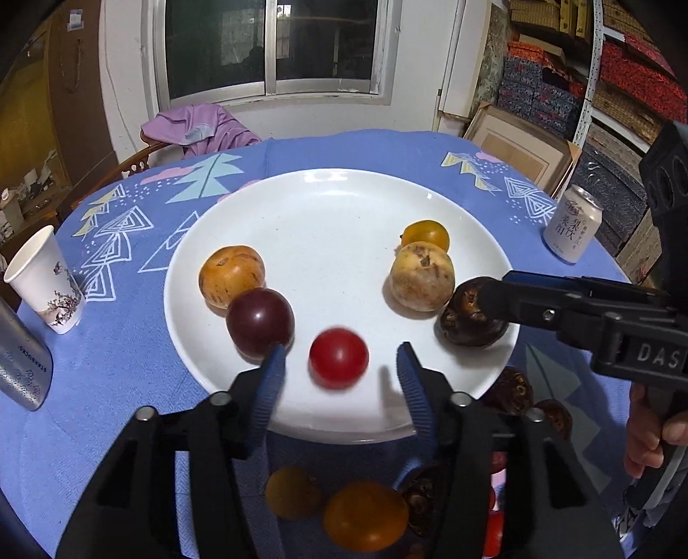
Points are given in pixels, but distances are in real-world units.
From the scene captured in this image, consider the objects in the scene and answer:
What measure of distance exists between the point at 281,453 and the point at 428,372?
0.299 feet

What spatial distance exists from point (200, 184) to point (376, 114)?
1166 millimetres

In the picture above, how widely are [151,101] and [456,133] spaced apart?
5.379ft

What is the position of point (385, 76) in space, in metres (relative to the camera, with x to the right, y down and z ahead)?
(0.235, -1.056, 1.034)

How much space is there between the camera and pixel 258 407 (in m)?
0.078

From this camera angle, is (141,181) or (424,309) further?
(141,181)

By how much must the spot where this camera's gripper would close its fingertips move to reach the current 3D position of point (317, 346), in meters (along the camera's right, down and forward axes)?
(-0.010, -0.006, -0.011)

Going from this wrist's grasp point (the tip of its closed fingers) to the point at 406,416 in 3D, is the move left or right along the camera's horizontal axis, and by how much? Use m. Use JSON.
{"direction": "right", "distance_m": 0.035}

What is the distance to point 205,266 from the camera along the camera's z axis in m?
0.152

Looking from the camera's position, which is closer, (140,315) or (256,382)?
(256,382)

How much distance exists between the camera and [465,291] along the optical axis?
14.9cm

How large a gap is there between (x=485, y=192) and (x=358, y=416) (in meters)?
0.364

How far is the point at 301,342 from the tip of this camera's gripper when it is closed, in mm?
38

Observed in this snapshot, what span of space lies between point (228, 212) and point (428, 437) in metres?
0.225

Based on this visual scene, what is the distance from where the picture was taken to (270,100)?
0.966 m

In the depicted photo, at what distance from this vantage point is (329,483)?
10.8 centimetres

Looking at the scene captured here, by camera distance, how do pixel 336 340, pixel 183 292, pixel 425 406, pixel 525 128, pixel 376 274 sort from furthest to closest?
pixel 525 128, pixel 376 274, pixel 183 292, pixel 336 340, pixel 425 406

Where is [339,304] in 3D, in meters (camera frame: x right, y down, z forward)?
(-0.001, 0.014, 0.183)

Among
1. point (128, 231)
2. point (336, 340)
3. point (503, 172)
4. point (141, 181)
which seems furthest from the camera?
point (503, 172)

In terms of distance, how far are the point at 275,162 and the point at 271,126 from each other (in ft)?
3.069

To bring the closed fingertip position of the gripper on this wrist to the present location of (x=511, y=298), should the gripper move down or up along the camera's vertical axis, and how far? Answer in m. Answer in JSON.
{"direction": "up", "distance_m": 0.028}

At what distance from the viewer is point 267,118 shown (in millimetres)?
1021

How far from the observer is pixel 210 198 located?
27.9 centimetres

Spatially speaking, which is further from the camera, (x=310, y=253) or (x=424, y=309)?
(x=310, y=253)

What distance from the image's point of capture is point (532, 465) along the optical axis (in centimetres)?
4.1

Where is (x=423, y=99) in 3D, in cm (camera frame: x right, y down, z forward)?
(44.3, -98.0, 110.8)

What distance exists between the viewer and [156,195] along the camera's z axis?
0.287m
